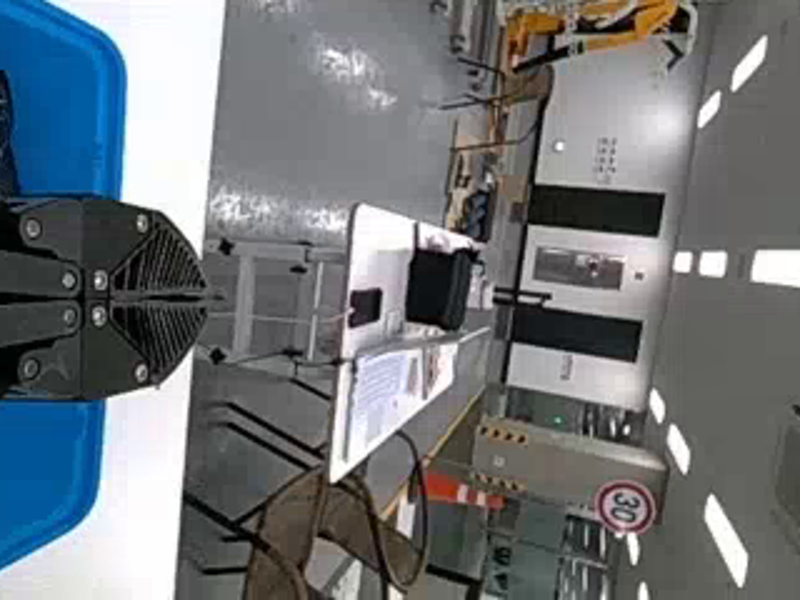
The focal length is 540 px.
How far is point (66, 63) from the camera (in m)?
0.34
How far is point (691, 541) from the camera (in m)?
5.49
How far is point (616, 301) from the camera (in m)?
8.54
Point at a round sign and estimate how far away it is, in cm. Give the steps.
Location: (626, 506)
Opposite edges: (596, 507), (653, 507)
Apparent size = 653 - 596 = 57 px
Physical size ≈ 46.8 cm
Distance = focal length * physical size / apparent size = 540 * 46.8 / 57 = 443.4 cm
